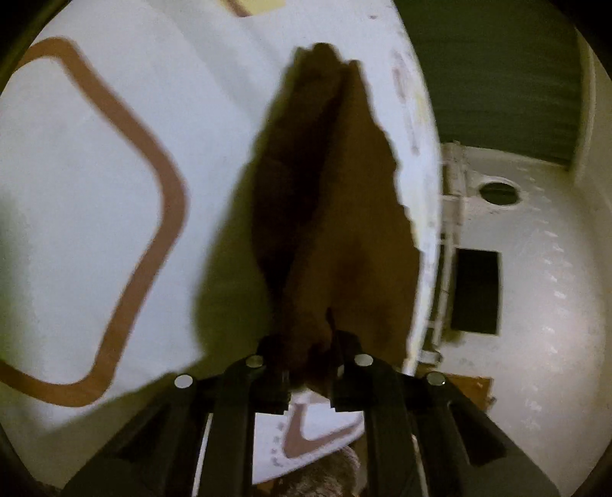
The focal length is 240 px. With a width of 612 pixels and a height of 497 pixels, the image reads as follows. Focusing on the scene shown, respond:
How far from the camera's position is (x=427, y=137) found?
71.5cm

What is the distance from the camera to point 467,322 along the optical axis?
4.953 feet

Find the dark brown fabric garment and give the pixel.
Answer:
(328, 199)

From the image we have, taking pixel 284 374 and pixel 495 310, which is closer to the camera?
pixel 284 374

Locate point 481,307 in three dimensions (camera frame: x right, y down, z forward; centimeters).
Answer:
(141.4, 40.3, 151.0)

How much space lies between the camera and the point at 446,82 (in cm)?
166.9

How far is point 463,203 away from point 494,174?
100.7cm

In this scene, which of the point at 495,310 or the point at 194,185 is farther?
the point at 495,310

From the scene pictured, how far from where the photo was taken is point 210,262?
84 mm

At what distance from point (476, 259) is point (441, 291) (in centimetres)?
50.8

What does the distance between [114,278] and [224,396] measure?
0.049 metres

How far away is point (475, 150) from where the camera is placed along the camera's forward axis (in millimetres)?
2351

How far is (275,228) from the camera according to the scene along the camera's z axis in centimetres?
10.8

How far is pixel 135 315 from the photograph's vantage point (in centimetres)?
5.9

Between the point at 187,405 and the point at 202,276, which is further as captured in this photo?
the point at 202,276

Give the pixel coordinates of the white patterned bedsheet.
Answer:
(95, 190)

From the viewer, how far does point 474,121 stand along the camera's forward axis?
1946 millimetres

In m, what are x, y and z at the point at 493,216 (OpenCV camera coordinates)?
(2.093, -0.468, 2.010)

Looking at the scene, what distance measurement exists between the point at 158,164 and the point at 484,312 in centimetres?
209.7
